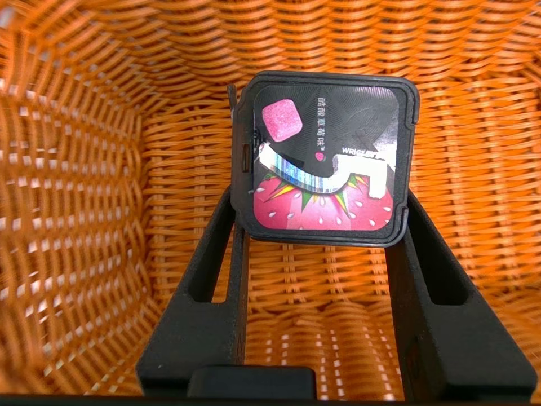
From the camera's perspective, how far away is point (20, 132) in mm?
145

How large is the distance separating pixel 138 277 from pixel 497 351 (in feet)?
0.558

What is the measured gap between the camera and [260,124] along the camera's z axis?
0.266ft

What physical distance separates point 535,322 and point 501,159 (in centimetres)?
8.7

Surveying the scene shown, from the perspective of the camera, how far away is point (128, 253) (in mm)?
190

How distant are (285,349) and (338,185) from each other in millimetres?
109

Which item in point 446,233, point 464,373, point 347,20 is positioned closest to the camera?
point 464,373

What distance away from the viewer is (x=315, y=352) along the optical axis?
0.526 ft

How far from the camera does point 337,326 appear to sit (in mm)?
176

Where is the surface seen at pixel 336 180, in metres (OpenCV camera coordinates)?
(0.015, -0.005, 0.083)

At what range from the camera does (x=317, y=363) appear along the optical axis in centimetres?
15.3

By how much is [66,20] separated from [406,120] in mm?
148

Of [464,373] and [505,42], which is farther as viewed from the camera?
[505,42]

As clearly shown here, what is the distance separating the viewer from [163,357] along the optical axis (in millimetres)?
66

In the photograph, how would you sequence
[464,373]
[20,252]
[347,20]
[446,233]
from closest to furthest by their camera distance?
[464,373] → [20,252] → [347,20] → [446,233]

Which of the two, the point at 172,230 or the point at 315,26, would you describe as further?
the point at 172,230

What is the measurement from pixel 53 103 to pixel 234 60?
0.280 ft

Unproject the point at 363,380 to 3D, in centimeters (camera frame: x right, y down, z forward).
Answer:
(3.7, 7.0, 14.2)

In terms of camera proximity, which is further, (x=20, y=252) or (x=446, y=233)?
(x=446, y=233)

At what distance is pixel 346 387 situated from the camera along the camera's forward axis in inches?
5.52

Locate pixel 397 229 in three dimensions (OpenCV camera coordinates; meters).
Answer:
(0.030, 0.006, 0.085)

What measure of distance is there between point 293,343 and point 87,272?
0.099 m

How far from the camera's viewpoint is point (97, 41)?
16.5cm
